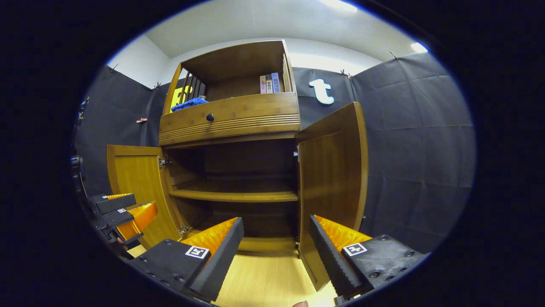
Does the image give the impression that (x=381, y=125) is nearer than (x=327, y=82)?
Yes

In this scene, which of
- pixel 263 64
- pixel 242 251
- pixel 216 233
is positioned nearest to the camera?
pixel 216 233

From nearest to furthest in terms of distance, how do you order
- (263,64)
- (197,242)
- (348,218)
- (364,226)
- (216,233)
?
(197,242) → (216,233) → (348,218) → (263,64) → (364,226)

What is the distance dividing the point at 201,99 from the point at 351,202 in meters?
0.607

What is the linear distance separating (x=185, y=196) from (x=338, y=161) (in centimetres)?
53.1

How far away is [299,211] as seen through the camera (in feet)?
1.375

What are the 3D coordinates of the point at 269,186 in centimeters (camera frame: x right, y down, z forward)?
(-1.8, 14.7, 59.0)

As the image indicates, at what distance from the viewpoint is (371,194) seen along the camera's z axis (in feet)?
2.689

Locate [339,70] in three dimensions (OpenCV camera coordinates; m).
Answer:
(0.678, -0.992, 1.004)

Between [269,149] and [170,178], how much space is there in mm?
568

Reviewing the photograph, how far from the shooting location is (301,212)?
39.3 centimetres

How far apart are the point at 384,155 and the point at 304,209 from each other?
821 millimetres

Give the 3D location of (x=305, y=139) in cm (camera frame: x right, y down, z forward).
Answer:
(7.8, -4.9, 32.4)

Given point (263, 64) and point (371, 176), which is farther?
point (371, 176)

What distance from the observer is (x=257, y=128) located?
409 millimetres

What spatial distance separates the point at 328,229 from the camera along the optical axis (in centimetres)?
10.5

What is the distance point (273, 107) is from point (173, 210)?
62.4 cm

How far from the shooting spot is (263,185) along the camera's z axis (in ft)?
2.007

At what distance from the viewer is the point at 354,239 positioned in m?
0.075

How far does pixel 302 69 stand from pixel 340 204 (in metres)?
1.297

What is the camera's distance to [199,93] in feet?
2.476

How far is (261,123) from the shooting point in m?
0.409

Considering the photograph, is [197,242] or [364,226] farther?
[364,226]
